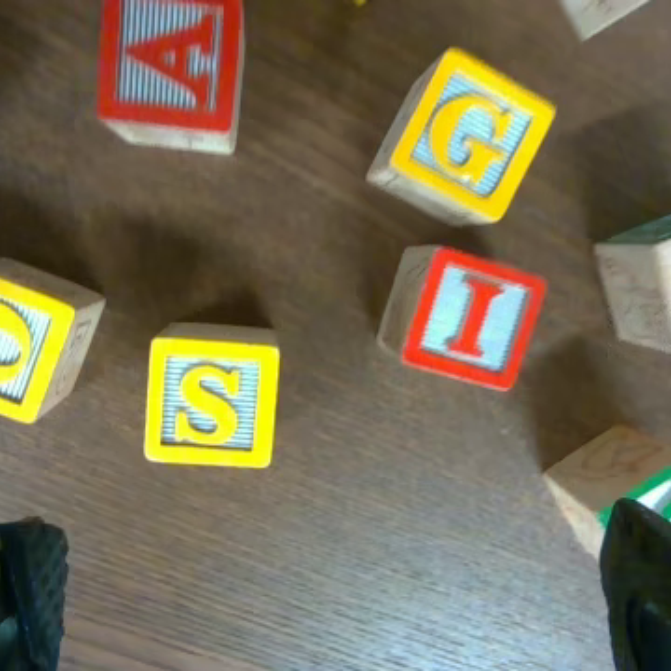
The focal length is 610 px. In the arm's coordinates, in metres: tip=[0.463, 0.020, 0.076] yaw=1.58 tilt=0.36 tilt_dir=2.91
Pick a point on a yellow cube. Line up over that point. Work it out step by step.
Yellow cube: pixel (215, 362)
Spot straight below the gripper: (283, 417)
Error right in the picture ≈ -0.018 m
Error up in the picture ≈ 0.022 m
Picture right, in the arm's axes = (cos(yaw), sin(yaw)) = (cos(1.58), sin(1.58)) = (-0.009, 1.000)
Picture up, in the arm's axes = (-sin(yaw), cos(yaw)) = (-1.000, -0.009)
Move = error right × picture right + error up × picture up = -0.018 × (-0.009, 1.000) + 0.022 × (-1.000, -0.009) = (-0.022, -0.018) m
New position = tip + move = (0.463, 0.020) + (-0.022, -0.018) = (0.441, 0.002) m
Distance to move = √((-0.022)² + (-0.018)²) = 0.028 m
Lined up already (within 0.02 m)? 0.028 ≥ 0.02, so no
